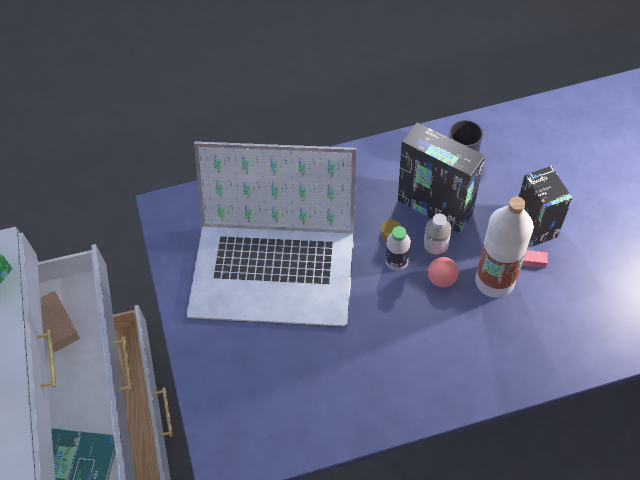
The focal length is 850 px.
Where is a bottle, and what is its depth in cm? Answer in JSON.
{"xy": [397, 249], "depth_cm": 185.0}
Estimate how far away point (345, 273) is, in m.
1.913
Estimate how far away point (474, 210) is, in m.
2.002
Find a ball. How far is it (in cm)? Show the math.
Pixel: (443, 272)
Edge pixels: (428, 272), (457, 272)
Size in pixels = 457 - 428 = 29 px
True size: about 6.3 cm
Depth = focal length * true size / size in pixels = 850 * 6.3 / 29 = 184.7 cm
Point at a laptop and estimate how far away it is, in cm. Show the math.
Pixel: (274, 234)
Edge pixels: (267, 323), (276, 145)
Size in pixels = sqrt((276 - 267)^2 + (323 - 145)^2) = 178 px
True size: about 39.1 cm
Depth = focal length * true size / size in pixels = 850 * 39.1 / 178 = 186.7 cm
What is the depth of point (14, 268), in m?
2.137
